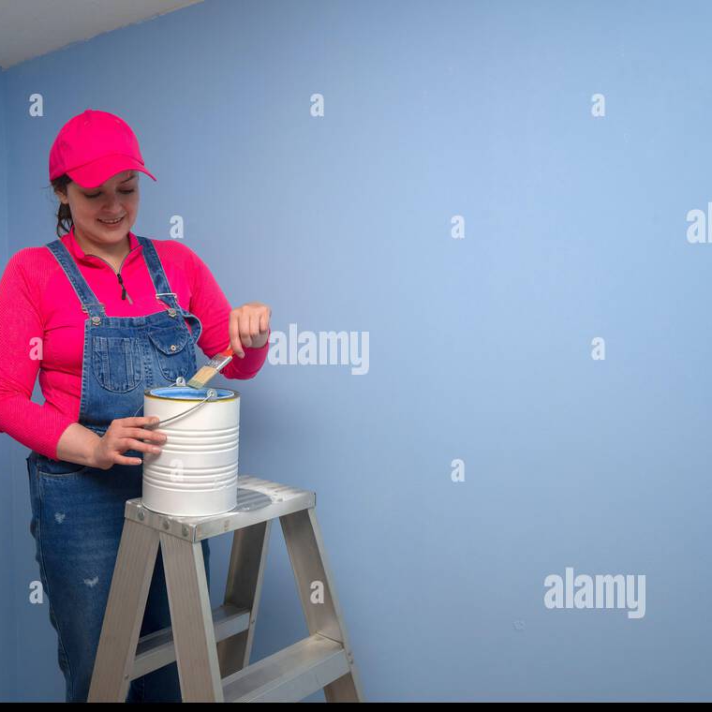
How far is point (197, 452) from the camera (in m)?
1.18
